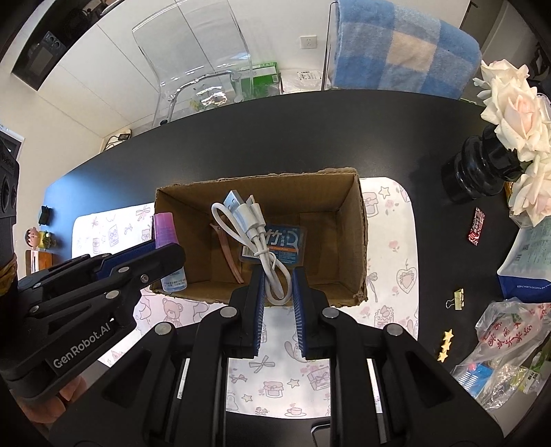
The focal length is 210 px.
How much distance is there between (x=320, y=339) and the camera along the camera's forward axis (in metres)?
0.064

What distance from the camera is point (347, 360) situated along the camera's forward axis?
0.159 feet

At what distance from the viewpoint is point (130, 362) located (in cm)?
4.4

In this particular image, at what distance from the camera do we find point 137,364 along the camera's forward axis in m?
0.045

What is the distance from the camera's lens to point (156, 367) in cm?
4.5

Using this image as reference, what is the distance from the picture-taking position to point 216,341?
57mm

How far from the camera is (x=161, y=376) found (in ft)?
0.141

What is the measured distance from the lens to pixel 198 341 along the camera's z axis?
5.6 centimetres

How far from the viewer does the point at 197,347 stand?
54 millimetres
